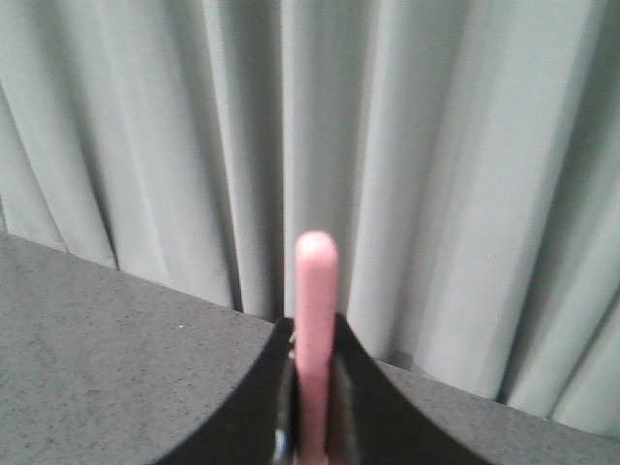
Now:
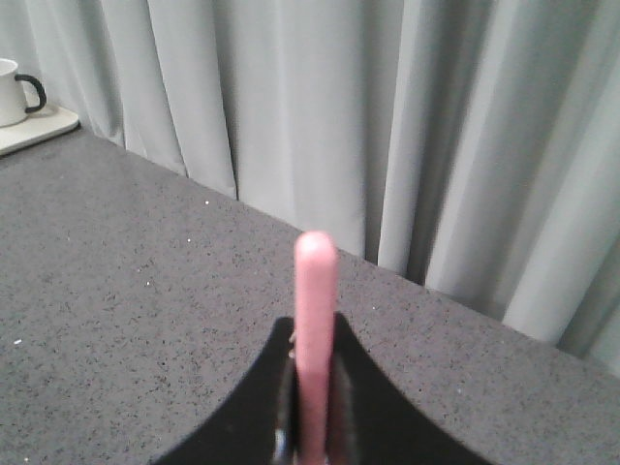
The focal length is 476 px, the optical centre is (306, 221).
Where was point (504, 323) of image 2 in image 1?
hidden
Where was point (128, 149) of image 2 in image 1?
[10, 233]
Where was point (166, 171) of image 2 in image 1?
[48, 250]
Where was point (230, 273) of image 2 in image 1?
[111, 338]
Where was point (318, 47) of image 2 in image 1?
[164, 147]
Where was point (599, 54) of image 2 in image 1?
[361, 145]
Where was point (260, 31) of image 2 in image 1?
[117, 132]
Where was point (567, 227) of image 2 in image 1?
[364, 267]
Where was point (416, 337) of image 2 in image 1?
hidden
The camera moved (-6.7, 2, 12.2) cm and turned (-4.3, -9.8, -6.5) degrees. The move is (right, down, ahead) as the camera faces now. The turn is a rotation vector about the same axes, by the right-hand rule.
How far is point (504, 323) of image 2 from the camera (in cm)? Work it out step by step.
Match in image 1: hidden, so can't triangulate
Depth by eye ≈ 49.7 cm
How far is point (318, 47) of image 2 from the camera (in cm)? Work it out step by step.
Match in image 1: (164, 147)
Lens distortion: small
With the camera's turn undone = (164, 147) rotated by (4.3, 9.8, 6.5) degrees = (259, 102)
Parallax in x = 259 - 318 = -59 px
Pixels from centre = 259 - 306 = -47 px
Depth = (focal length · move right - pixels from centre · move ahead) / parallax = (476 · (-6.7) - (-47) · 12.2) / (-59) = (-3189.2 - (-573.4)) / (-59) = -2615.8 / (-59) = 44.3 cm
